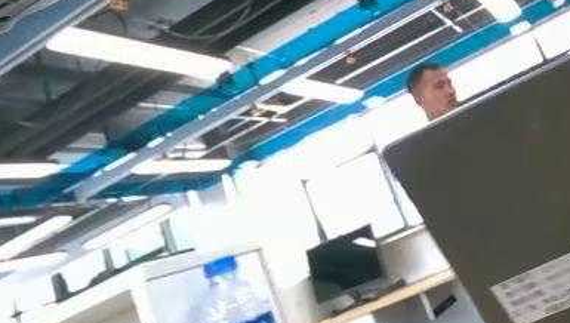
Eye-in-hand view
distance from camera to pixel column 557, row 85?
26.6 cm
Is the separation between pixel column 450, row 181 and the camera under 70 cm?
yes
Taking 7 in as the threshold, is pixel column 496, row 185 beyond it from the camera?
yes
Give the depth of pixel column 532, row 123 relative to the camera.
27.6 cm
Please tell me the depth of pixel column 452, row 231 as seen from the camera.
30.8 cm
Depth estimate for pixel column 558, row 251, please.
29.7 cm
